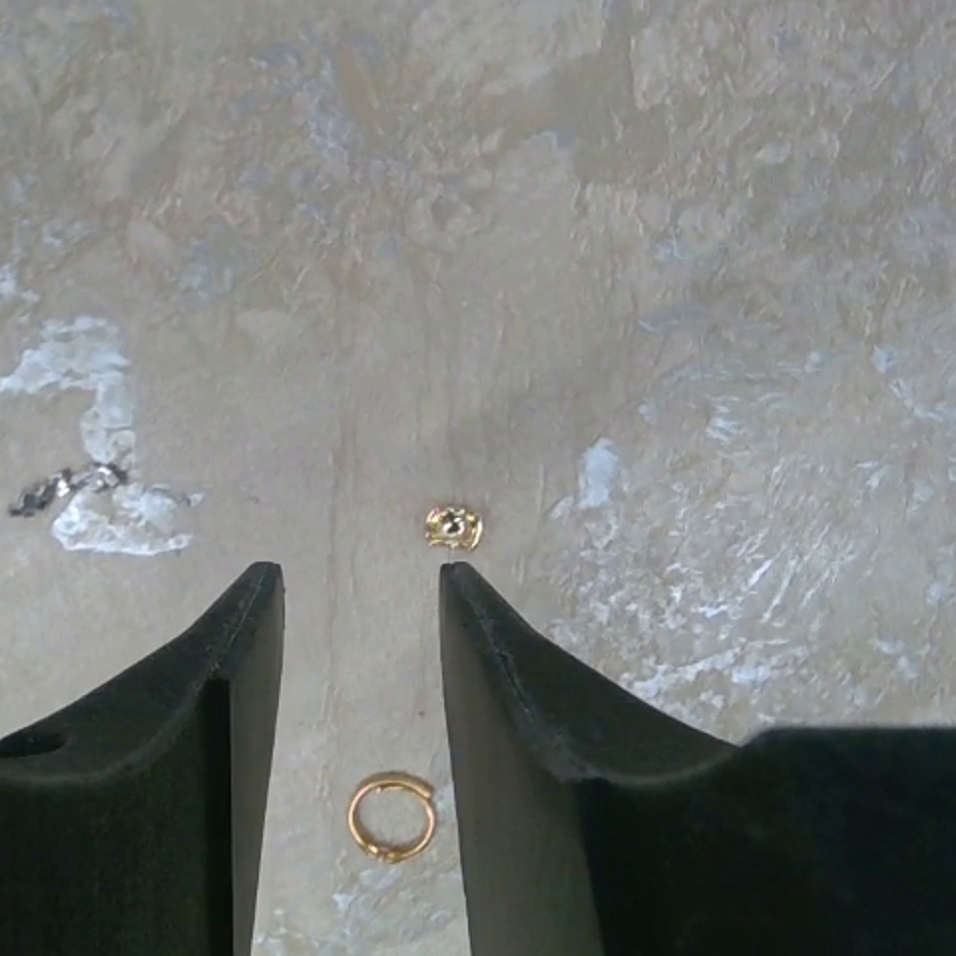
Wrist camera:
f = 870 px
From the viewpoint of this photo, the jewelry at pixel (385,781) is 211 mm away.
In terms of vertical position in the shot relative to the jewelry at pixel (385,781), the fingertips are further up.
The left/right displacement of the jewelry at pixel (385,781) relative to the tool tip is 6 mm right.
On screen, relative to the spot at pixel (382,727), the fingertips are higher.
